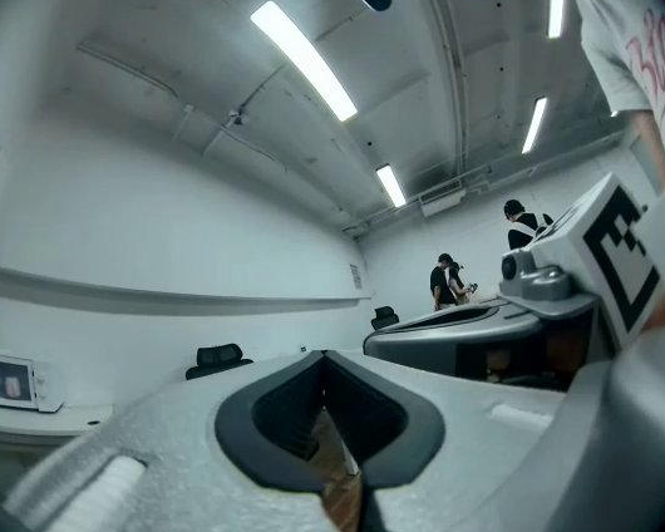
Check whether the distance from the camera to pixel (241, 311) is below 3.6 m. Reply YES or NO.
YES
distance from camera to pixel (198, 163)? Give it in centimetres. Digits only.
159.1
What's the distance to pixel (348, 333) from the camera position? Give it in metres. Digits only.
3.378
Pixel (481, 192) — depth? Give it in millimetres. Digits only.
3466
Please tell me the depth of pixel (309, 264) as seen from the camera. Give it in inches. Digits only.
110.7
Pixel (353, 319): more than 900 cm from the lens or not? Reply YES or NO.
NO
